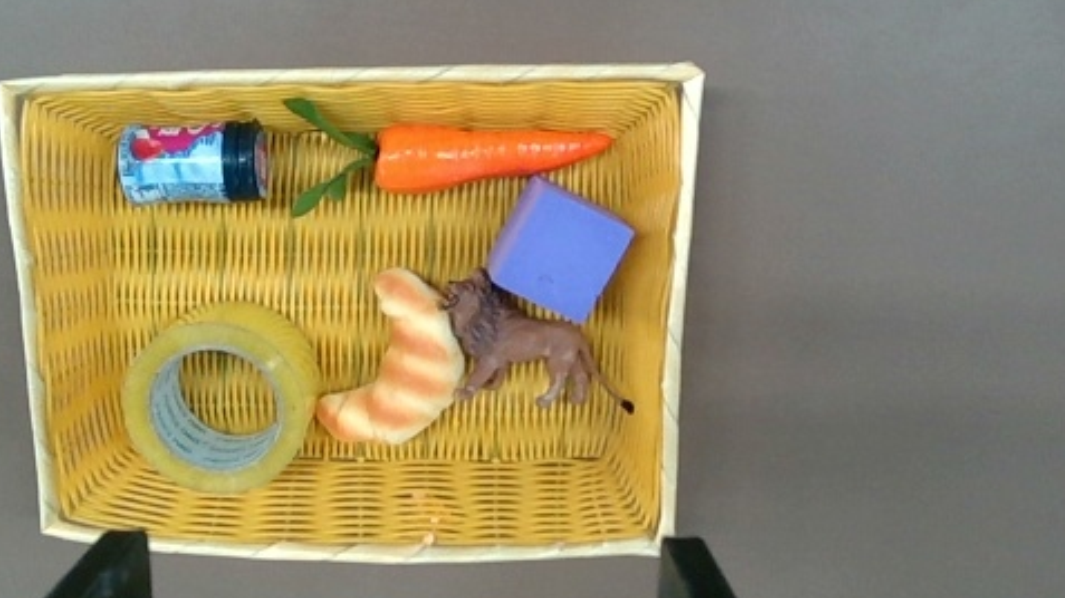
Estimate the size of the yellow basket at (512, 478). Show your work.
Actual size ≈ 38.0 cm
Opposite edges: (24, 320), (682, 311)
Size in pixels = √((682 - 24)² + (320 - 311)²) = 658 px
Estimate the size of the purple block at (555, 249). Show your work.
Actual size ≈ 6.7 cm
Opposite edges: (504, 224), (610, 277)
Size in pixels = √((610 - 504)² + (277 - 224)²) = 119 px
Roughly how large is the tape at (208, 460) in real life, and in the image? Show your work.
Actual size ≈ 12.8 cm
Opposite edges: (155, 467), (295, 327)
Size in pixels = √((295 - 155)² + (467 - 327)²) = 198 px
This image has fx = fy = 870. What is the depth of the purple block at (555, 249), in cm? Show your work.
Distance from the camera = focal length · actual size / size in pixels = 870 · 6.7 / 119 = 49.0 cm
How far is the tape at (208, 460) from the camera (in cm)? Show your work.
Distance from the camera = focal length · actual size / size in pixels = 870 · 12.8 / 198 = 56.2 cm
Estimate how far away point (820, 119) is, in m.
0.535
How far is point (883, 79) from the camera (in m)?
0.530
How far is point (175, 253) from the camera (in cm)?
55.3
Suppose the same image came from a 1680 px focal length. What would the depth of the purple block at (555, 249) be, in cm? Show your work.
Distance from the camera = focal length · actual size / size in pixels = 1680 · 6.7 / 119 = 94.6 cm
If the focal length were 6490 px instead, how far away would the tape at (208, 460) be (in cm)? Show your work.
Distance from the camera = focal length · actual size / size in pixels = 6490 · 12.8 / 198 = 419.6 cm
